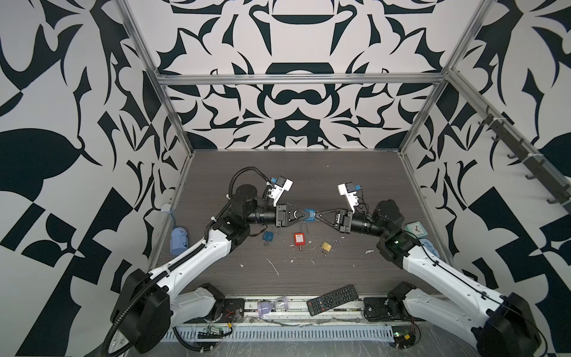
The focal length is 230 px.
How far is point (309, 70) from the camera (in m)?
0.947
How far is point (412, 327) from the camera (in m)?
0.725
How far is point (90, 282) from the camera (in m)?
0.639
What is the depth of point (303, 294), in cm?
79.0
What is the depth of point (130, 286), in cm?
41.7
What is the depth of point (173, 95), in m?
1.020
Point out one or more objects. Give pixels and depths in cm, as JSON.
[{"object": "brass padlock", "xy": [327, 246], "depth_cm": 89.8}, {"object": "red safety padlock", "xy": [299, 238], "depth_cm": 89.8}, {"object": "black remote control", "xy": [316, 306], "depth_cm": 75.6}, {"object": "clear safety glasses", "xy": [281, 304], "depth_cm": 75.7}, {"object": "white slotted cable duct", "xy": [224, 333], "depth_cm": 71.6}]
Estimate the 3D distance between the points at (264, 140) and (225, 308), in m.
0.805
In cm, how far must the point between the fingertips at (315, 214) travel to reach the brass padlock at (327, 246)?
28.6
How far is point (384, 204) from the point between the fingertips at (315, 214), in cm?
19.5
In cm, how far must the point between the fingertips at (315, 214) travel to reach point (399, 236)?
23.2
